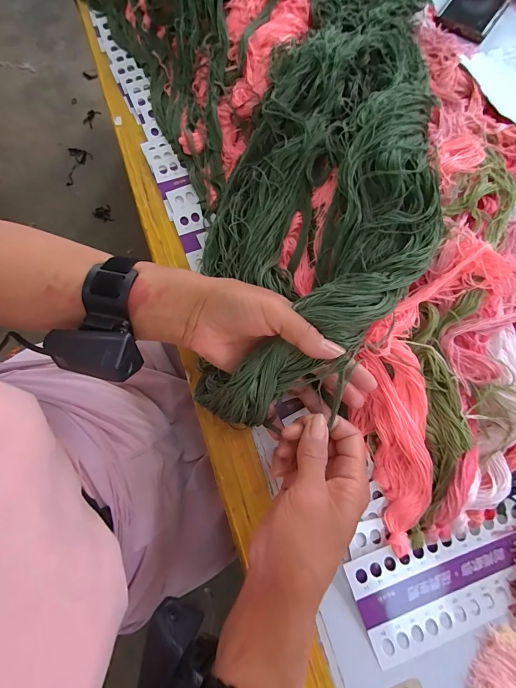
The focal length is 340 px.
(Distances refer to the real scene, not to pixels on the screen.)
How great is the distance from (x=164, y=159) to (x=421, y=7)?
0.35 meters

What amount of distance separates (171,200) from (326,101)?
0.20m

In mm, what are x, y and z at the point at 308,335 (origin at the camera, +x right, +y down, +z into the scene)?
(37, -7, 247)

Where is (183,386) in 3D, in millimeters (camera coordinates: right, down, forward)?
(-97, 53, 437)

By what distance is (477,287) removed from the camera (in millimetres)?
298

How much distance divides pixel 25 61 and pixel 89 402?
1.71m

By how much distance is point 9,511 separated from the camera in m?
0.18

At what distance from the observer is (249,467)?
0.33 metres

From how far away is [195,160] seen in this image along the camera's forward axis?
0.39 meters

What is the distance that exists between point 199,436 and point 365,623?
0.825 ft

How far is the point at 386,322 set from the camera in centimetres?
29.6

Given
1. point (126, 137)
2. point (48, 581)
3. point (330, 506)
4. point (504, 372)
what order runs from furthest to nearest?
point (126, 137) > point (504, 372) > point (330, 506) > point (48, 581)

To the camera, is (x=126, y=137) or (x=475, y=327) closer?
(x=475, y=327)

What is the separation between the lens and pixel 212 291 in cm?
25.5

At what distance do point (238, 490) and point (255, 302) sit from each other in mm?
184

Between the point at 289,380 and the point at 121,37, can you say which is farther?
the point at 121,37

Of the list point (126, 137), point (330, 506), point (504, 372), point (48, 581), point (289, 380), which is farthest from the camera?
point (126, 137)

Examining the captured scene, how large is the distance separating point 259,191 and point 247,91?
0.14m

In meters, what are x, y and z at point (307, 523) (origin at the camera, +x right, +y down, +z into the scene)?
(0.032, 0.114, 0.221)

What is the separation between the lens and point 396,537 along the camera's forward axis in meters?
0.30

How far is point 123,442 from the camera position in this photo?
341mm

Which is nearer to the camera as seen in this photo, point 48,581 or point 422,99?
point 48,581

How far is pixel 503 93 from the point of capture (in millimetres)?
415
